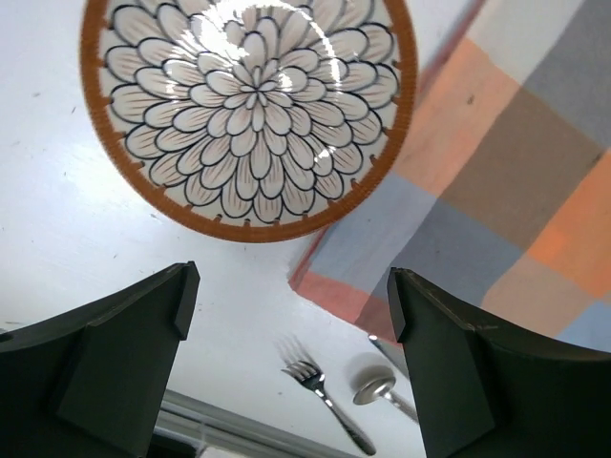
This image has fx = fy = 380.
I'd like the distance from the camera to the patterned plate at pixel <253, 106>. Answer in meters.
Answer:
I'd say 0.261 meters.
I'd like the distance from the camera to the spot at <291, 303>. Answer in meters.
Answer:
I'd say 0.339 meters.
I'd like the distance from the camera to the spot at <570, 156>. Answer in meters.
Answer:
I'd say 0.304 meters.
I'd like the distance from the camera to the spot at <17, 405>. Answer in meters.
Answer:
I'd say 0.063 meters.
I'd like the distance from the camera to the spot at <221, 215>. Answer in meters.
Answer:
I'd say 0.269 meters.
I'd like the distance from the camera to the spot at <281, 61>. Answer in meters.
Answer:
I'd say 0.251 meters.
